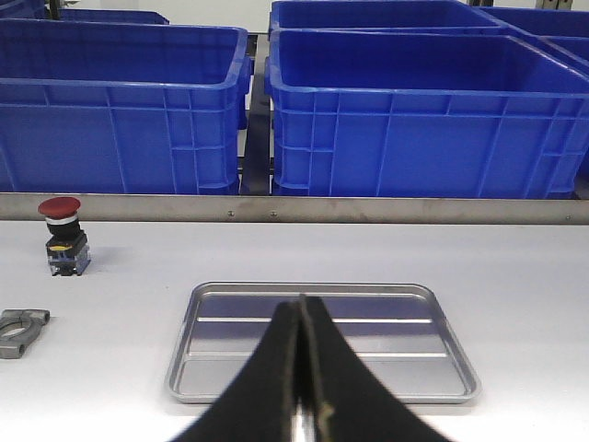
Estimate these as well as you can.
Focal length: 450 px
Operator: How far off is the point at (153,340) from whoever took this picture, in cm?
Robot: Its depth is about 39.4 cm.
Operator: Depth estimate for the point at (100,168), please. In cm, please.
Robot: The camera is 57.7 cm from the point at (100,168).
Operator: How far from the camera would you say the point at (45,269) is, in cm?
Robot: It's roughly 48.8 cm from the lens.
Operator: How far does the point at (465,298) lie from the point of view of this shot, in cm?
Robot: Close to 46.1 cm.
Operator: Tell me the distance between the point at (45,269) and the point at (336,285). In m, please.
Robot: Around 0.310 m, point to point.
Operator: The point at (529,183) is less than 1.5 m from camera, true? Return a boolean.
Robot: true
